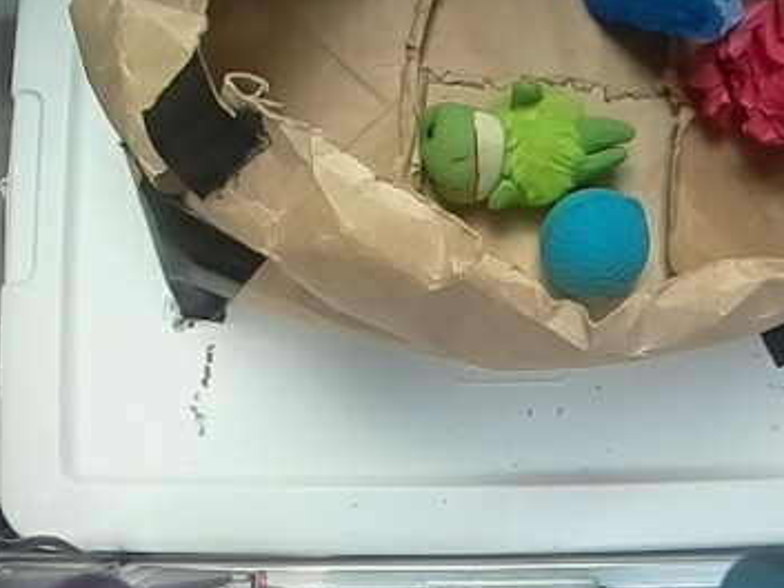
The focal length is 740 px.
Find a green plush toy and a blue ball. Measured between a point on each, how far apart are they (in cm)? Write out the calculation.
Green plush toy: at (527, 151), depth ≈ 26.8 cm
Blue ball: at (596, 227), depth ≈ 26.6 cm
Offset across the image ≈ 3.7 cm
Depth offset = 26.8 - 26.6 = 0.2 cm
Distance = √(offset across the image² + depth offset²) = √(3.7² + 0.2²) = 3.7 cm
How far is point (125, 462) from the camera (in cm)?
29.5
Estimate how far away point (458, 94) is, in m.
0.300
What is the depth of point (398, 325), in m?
0.188
